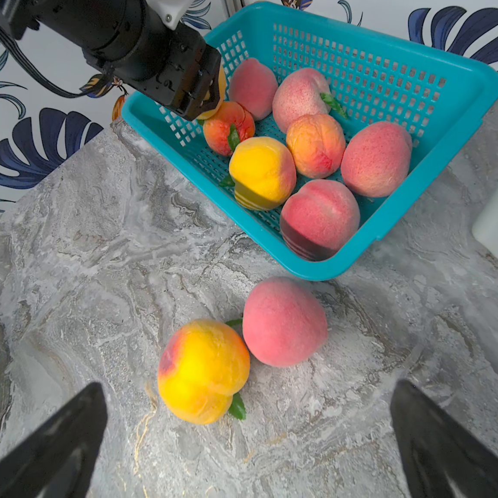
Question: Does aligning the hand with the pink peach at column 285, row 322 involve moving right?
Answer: yes

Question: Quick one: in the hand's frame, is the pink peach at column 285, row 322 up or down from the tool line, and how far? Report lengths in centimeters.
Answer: down: 8.0

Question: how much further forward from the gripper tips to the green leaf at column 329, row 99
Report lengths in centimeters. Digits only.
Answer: 34.9

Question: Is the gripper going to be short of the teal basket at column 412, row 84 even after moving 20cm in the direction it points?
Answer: yes

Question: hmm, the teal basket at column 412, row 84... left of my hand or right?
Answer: right

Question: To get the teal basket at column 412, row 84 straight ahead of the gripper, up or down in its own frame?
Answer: up

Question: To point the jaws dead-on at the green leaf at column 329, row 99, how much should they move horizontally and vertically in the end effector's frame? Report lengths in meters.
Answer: right: 0.098 and up: 0.065

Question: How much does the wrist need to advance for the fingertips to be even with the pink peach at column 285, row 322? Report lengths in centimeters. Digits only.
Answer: 12.1

